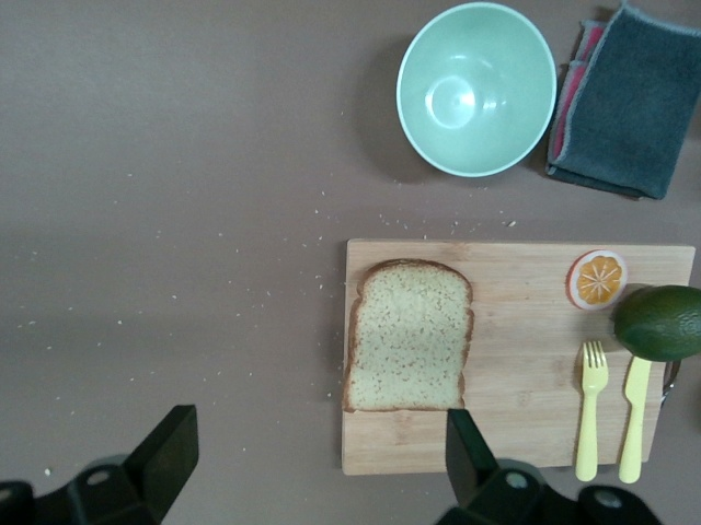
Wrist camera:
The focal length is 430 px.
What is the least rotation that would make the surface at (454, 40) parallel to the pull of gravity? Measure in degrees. 40
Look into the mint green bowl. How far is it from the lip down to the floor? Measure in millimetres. 41
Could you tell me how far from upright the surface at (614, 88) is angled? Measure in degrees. 88
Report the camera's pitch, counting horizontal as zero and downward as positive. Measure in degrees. 76
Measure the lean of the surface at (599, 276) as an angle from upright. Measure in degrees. 89
